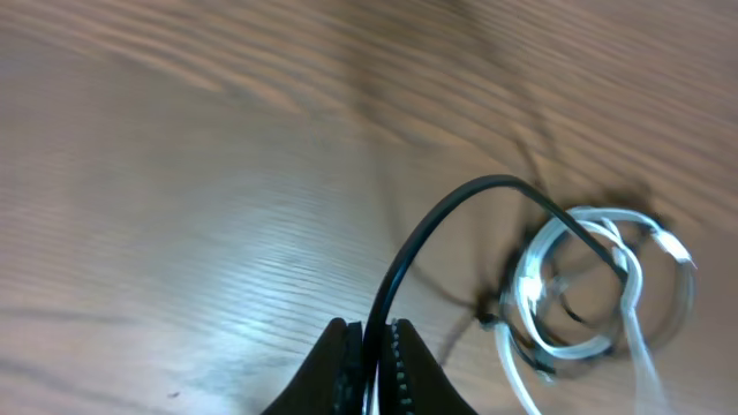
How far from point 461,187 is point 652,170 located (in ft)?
0.539

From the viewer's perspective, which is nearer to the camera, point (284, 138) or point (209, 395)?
point (284, 138)

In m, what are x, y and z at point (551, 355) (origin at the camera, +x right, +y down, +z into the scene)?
(0.155, 0.127, 0.321)

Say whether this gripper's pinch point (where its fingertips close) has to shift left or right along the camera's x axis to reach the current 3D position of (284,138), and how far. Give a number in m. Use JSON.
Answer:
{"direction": "left", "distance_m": 0.064}

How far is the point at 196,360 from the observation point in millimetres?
292

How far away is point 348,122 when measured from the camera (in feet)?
0.914

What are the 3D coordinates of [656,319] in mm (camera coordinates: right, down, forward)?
(251, 99, 327)

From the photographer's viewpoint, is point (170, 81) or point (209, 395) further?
point (209, 395)

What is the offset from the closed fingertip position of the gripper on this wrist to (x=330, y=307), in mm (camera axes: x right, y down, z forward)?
(-32, 45, 201)

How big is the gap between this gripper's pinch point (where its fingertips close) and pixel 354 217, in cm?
19.5

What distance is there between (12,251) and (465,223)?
0.336m

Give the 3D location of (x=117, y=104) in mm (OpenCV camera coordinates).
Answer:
(-180, -73, 261)

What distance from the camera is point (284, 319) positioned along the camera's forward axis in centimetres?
29.4

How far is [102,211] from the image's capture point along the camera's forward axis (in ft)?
0.886

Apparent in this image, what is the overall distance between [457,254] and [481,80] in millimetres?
136

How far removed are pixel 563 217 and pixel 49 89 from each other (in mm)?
392

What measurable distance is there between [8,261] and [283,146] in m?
0.214

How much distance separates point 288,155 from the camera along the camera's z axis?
0.277 meters

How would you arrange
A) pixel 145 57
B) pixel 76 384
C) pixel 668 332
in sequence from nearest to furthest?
pixel 145 57, pixel 76 384, pixel 668 332

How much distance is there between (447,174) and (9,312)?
1.121 ft

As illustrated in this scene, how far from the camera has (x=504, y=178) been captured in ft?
0.958

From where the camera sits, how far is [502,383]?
32.0 cm

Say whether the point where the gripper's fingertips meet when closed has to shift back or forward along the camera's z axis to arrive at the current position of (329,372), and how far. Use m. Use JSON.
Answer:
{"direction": "back", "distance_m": 0.029}

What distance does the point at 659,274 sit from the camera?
321mm

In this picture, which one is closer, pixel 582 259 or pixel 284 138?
pixel 284 138

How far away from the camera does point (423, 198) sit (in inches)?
11.49

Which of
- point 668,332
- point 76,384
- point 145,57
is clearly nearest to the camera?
point 145,57
